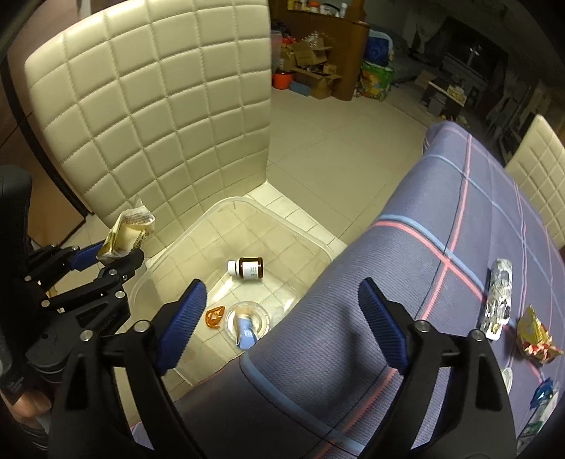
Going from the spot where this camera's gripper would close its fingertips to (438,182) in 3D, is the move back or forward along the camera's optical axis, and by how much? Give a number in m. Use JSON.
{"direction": "forward", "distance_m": 0.076}

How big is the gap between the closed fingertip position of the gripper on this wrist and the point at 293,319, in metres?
0.034

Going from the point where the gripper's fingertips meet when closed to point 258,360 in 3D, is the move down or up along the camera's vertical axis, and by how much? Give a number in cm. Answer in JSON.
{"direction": "down", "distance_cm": 5.2}

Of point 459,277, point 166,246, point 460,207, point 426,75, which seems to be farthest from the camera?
point 426,75

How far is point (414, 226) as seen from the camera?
6.63 inches

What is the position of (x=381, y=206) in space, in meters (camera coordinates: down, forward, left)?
(-0.120, 1.184, -0.584)

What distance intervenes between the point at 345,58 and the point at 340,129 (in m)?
0.781

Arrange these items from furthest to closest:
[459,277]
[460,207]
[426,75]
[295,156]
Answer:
1. [426,75]
2. [295,156]
3. [460,207]
4. [459,277]

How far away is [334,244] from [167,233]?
389 millimetres

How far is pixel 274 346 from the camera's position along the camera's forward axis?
0.128 meters

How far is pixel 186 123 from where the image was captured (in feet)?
0.994

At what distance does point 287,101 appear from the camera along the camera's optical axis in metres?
1.745

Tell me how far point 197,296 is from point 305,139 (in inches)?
59.08

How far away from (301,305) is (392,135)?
6.436 feet

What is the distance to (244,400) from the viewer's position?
0.324 feet

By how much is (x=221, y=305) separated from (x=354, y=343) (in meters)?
0.342

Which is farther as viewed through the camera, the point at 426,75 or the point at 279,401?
the point at 426,75

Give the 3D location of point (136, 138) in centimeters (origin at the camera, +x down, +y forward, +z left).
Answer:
(-13.2, 25.3, 21.8)

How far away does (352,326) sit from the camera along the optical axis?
0.405 feet

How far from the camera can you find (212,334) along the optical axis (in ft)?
1.232

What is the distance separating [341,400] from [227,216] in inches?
12.43

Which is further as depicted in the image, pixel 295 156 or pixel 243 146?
pixel 295 156

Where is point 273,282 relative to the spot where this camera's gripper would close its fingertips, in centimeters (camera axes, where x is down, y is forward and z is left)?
(7.9, 31.3, 1.9)

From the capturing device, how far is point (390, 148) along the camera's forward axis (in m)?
1.513

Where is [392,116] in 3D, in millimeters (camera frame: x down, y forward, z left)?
(-1137, 1842, -1141)

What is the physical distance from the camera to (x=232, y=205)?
0.350 meters

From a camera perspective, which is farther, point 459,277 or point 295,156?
point 295,156
